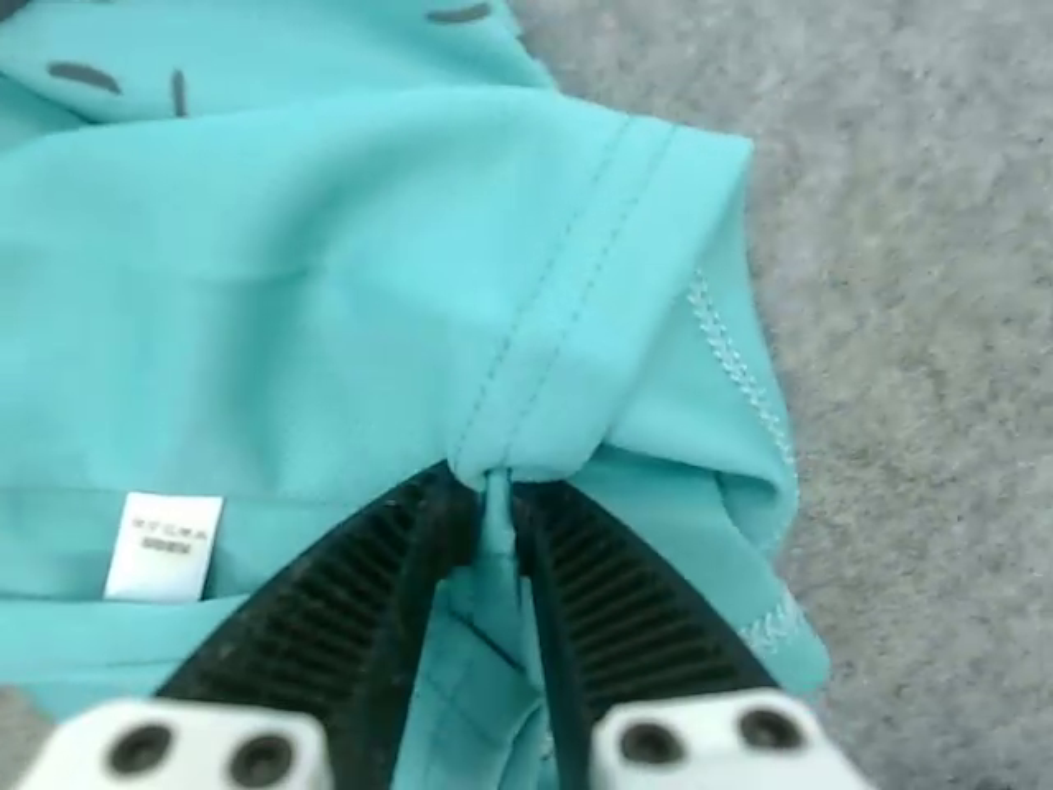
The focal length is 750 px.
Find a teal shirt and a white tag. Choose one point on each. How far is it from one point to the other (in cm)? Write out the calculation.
Teal shirt: pixel (323, 250), depth ≈ 12.9 cm
White tag: pixel (166, 535), depth ≈ 14.0 cm
Difference across the image ≈ 6.0 cm
Depth difference = 14.0 − 12.9 = 1.1 cm
Total distance = √(difference across the image² + depth difference²) = √(6.0² + 1.1²) = 6.1 cm
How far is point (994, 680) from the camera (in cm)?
17.7
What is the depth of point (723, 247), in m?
0.131
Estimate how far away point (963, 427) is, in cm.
15.6
